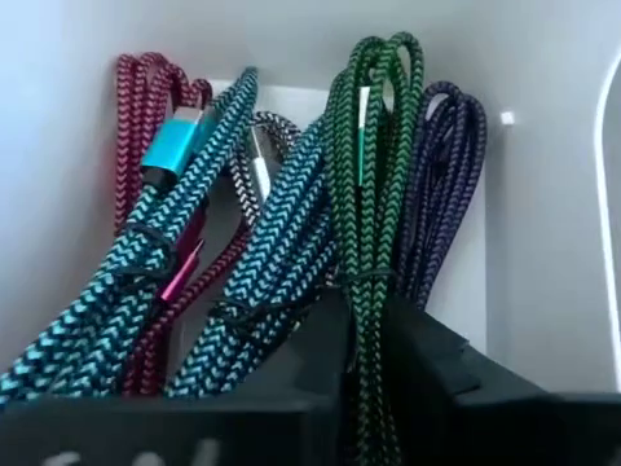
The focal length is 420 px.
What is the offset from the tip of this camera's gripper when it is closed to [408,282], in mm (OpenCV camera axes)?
(10, -6, -3)

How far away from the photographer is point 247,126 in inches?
5.15

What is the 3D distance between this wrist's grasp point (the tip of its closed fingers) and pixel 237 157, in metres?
0.06

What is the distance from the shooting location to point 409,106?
0.360 feet

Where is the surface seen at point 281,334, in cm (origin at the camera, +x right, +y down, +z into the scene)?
(-0.7, 2.4, 10.1)

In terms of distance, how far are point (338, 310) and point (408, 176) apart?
0.131 feet

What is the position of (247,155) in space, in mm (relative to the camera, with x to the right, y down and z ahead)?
(-19, -23, 128)

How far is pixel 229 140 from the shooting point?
124 millimetres

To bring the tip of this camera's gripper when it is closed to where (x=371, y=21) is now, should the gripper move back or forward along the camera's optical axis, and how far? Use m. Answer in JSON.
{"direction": "forward", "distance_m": 0.020}

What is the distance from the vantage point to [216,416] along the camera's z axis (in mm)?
36

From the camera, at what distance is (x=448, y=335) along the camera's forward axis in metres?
0.08

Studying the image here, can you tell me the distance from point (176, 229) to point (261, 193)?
27 mm

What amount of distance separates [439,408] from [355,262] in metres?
0.04

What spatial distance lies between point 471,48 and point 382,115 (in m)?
0.04

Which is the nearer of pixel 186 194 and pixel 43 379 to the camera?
pixel 43 379

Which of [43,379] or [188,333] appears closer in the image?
[43,379]

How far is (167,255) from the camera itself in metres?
0.11

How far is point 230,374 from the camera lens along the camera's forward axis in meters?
0.10

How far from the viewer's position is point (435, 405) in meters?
0.07

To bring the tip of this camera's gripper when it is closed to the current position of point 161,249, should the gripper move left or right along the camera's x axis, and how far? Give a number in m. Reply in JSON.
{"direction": "left", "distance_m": 0.051}

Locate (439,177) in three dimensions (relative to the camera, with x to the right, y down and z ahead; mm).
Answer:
(36, -15, 116)

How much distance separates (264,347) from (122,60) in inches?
3.74

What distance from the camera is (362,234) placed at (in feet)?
0.33

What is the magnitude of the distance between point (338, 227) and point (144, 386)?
62mm

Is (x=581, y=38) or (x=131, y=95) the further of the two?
(x=131, y=95)
